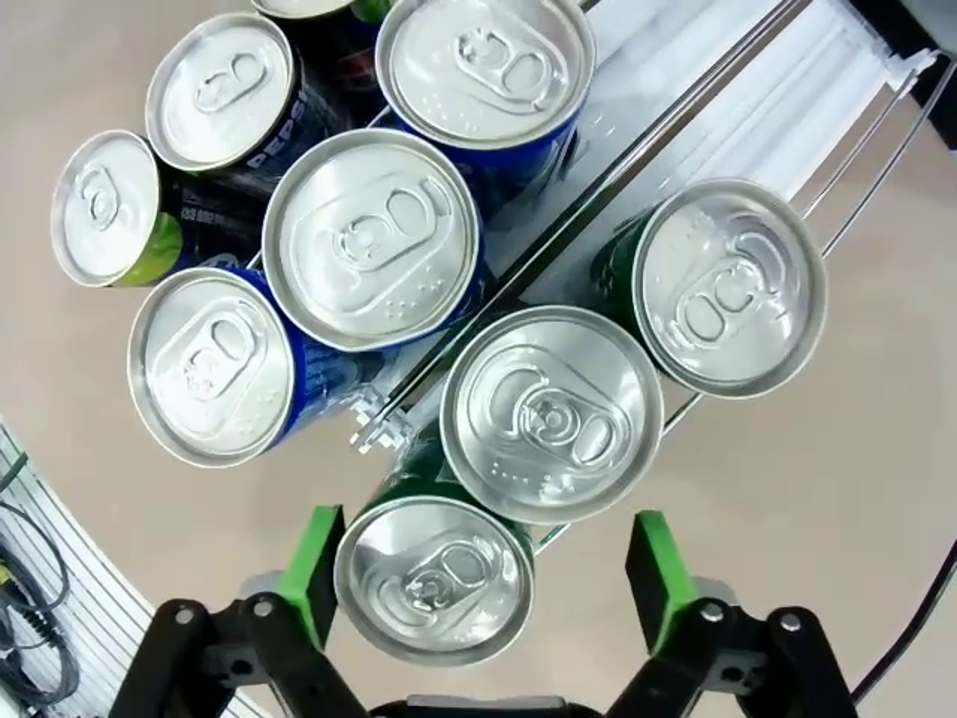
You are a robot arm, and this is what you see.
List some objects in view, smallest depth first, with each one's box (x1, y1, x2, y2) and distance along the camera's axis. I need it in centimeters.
1. blue soda can: [375, 0, 597, 218]; 11.3 cm
2. green soda can: [592, 178, 827, 399]; 11.7 cm
3. blue soda can: [263, 129, 492, 353]; 11.9 cm
4. blue soda can: [127, 268, 384, 468]; 12.6 cm
5. green soda can: [335, 422, 534, 666]; 13.0 cm
6. black soda can: [145, 13, 351, 199]; 13.1 cm
7. green soda can: [51, 130, 265, 287]; 13.7 cm
8. black soda can: [253, 0, 393, 126]; 14.3 cm

